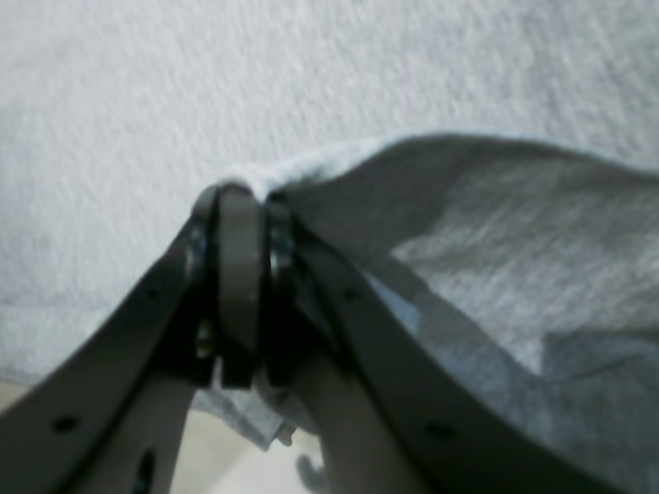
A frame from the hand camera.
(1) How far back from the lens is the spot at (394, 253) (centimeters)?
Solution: Depth: 16.1 cm.
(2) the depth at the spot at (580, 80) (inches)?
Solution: Estimated at 6.7 in.
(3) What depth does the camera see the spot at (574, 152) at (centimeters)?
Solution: 15.1 cm or so.
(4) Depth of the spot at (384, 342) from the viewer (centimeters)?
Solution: Approximately 7.4 cm.
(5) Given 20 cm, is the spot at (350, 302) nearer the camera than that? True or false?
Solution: True
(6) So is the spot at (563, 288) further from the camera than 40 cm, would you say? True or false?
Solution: False
